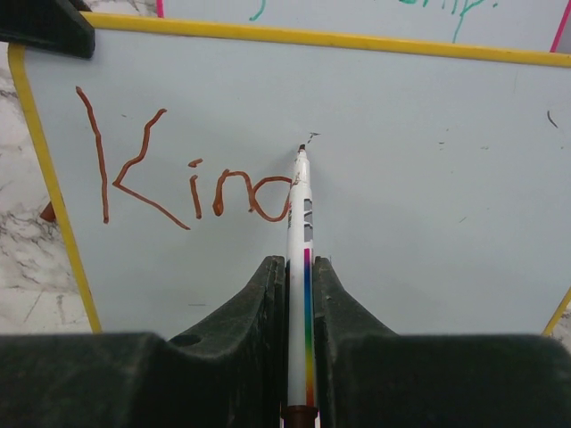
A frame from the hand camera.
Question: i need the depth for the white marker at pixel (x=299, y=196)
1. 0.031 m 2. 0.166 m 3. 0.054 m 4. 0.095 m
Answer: 2. 0.166 m

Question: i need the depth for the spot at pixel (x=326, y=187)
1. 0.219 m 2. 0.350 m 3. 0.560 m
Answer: 1. 0.219 m

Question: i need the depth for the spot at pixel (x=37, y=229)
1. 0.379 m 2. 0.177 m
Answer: 1. 0.379 m

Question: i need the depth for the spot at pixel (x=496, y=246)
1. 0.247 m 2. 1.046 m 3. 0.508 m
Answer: 1. 0.247 m

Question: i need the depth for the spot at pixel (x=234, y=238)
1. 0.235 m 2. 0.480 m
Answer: 1. 0.235 m

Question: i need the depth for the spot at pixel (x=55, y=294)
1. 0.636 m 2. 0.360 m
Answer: 2. 0.360 m

